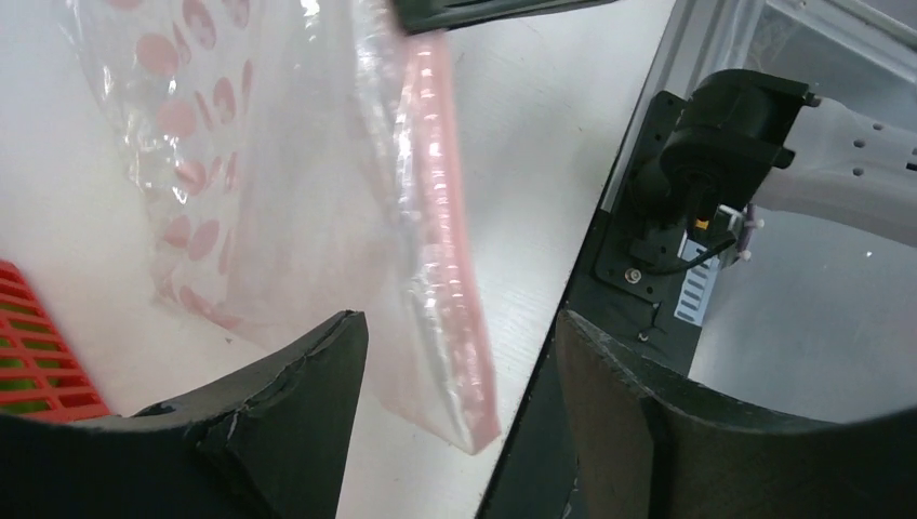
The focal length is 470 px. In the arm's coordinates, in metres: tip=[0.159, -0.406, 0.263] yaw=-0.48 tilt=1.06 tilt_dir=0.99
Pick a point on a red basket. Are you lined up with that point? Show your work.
Red basket: pixel (49, 394)
Going straight down, the gripper lands at: (448, 331)
Offset right in the picture ≈ -0.224 m
Offset up in the picture ≈ -0.032 m
Picture right, in the arm's axes = (cos(yaw), sin(yaw)) = (cos(-0.48), sin(-0.48)) = (0.887, -0.462)
Picture up, in the arm's axes = (-sin(yaw), cos(yaw)) = (0.462, 0.887)
Move = offset right * picture right + offset up * picture up = -0.224 * (0.887, -0.462) + (-0.032) * (0.462, 0.887) = (-0.213, 0.075) m
Target = tip + move = (0.159, -0.406) + (-0.213, 0.075) = (-0.054, -0.331) m
Distance to move = sqrt((-0.213)^2 + 0.075^2) = 0.226 m
Lined up (within 0.02 m)? 0.226 >= 0.02, so no
